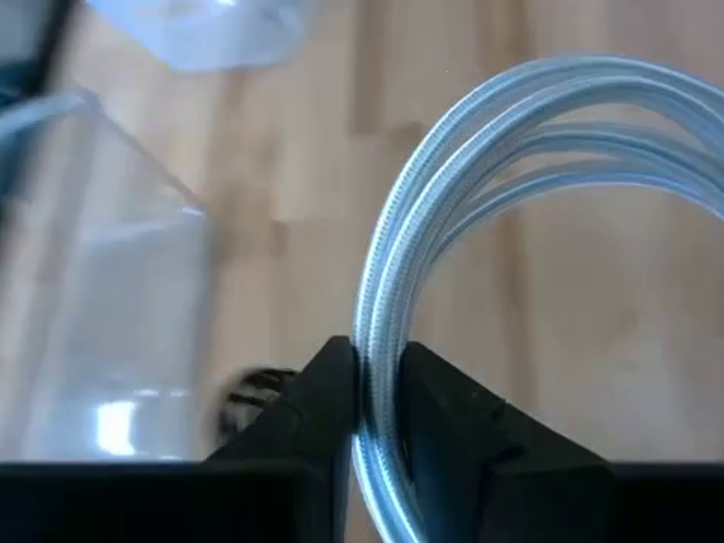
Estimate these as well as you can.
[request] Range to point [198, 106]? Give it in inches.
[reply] 13.3 inches
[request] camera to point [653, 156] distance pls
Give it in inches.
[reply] 5.0 inches
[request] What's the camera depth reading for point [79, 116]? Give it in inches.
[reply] 15.7 inches
